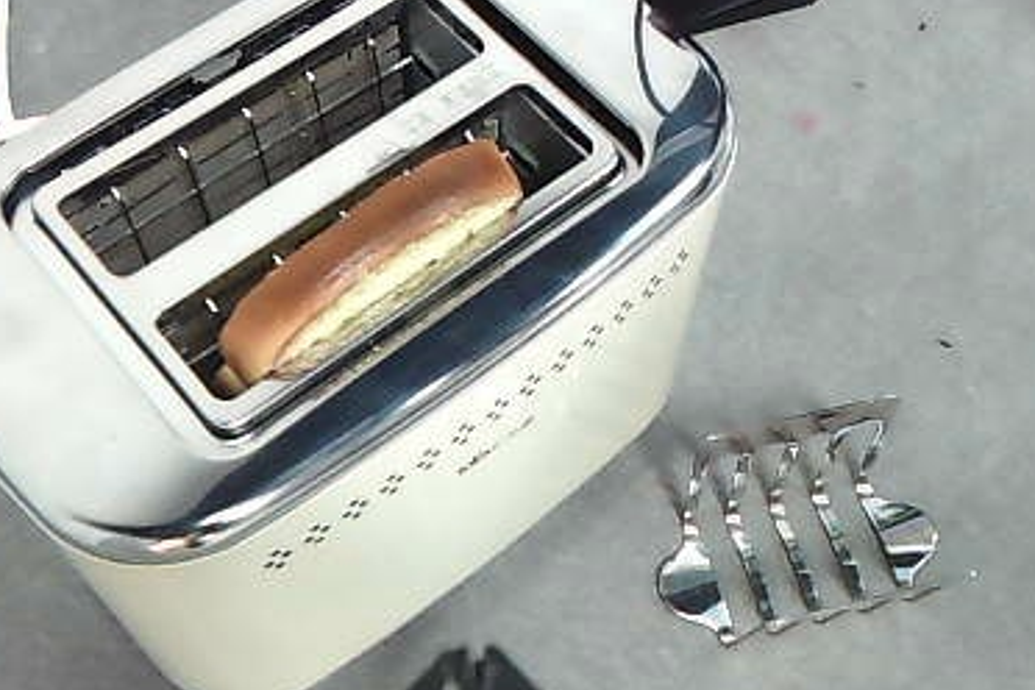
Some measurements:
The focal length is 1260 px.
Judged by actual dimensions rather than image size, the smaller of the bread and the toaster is the bread.
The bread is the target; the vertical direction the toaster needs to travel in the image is up.
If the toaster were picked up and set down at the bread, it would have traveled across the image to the right.
